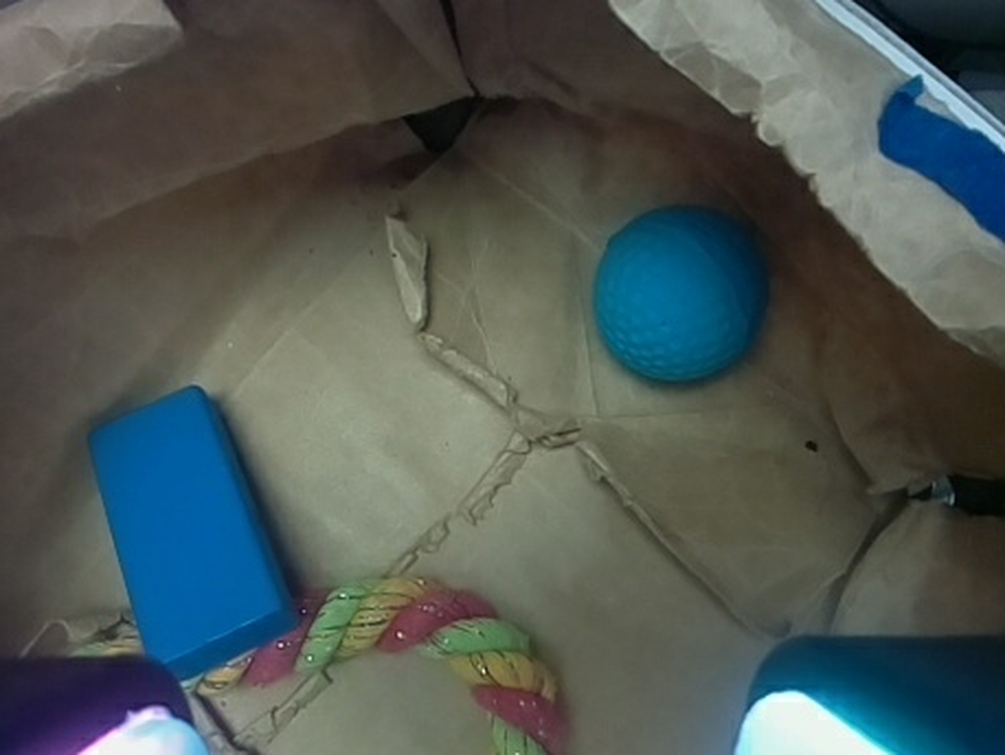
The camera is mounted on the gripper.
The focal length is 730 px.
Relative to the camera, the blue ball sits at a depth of 15.7 centimeters.
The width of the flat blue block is 3.1 centimeters.
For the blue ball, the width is 3.9 centimeters.
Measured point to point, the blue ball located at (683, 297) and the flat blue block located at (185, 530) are 11.9 centimeters apart.
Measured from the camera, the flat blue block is 15.4 centimeters away.
